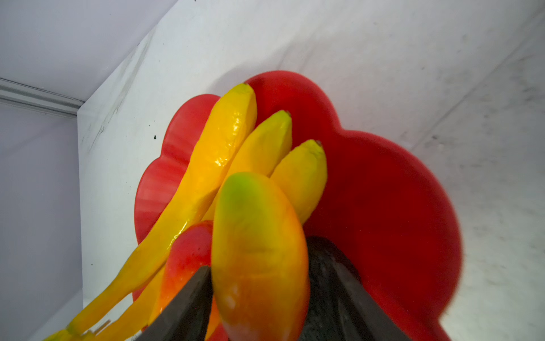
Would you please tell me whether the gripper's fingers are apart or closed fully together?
Apart, with fruit between them
Side of the yellow bananas at [217, 153] with respect to the end effector: left or right? Return JSON.
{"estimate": "left"}
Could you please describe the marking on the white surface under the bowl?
Faint grey, marble-like veins
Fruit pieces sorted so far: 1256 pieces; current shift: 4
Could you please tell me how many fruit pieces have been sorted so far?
1256 pieces
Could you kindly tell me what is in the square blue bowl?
The bowl is red and scalloped, holding fruit.
